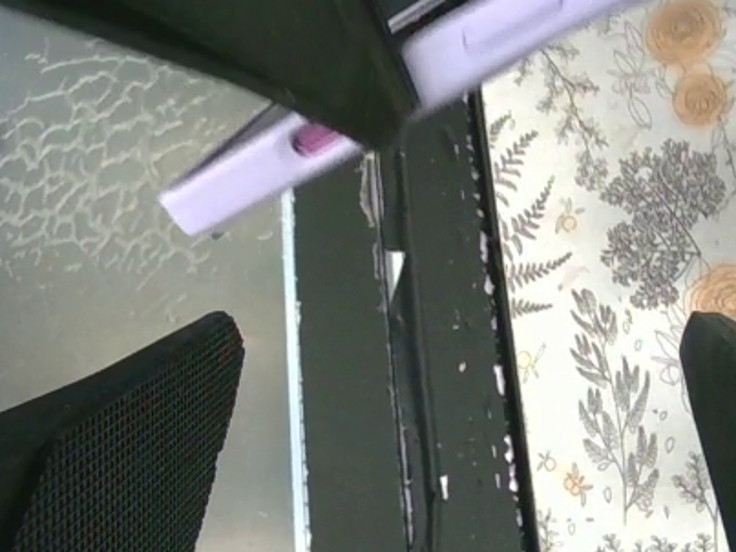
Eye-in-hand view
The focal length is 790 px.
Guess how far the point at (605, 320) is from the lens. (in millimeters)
Around 376 mm.
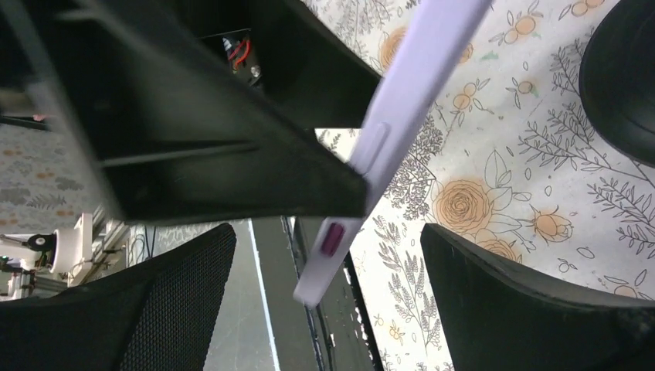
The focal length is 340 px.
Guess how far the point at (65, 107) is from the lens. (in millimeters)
Around 89 mm.
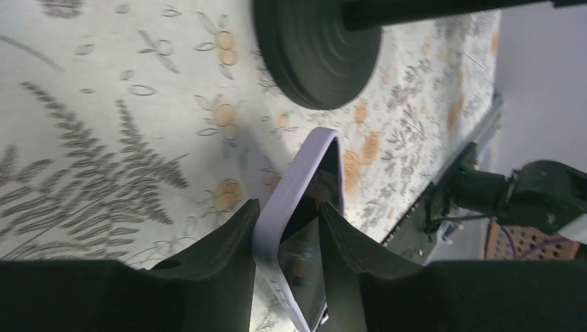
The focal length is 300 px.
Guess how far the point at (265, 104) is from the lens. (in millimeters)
Around 174 mm.
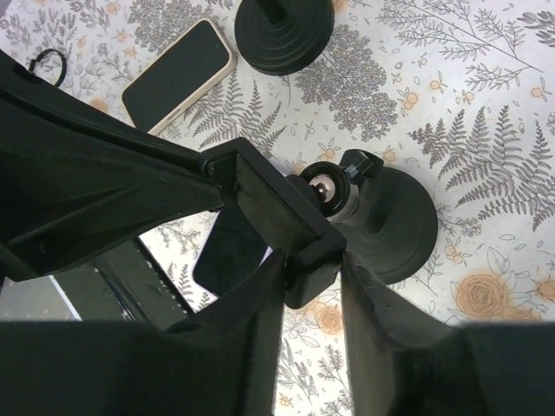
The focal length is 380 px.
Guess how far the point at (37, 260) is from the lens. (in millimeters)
Around 158 mm.
